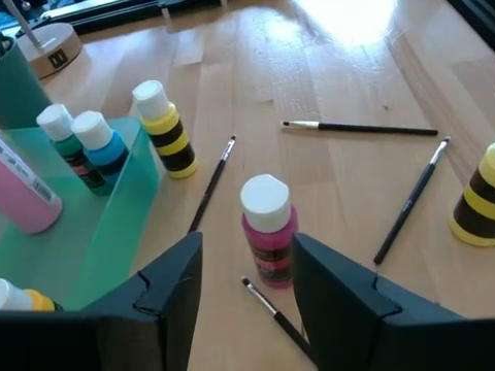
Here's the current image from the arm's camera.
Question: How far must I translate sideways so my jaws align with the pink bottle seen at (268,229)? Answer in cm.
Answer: right by 2.0 cm

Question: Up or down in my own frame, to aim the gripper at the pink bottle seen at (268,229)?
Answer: down

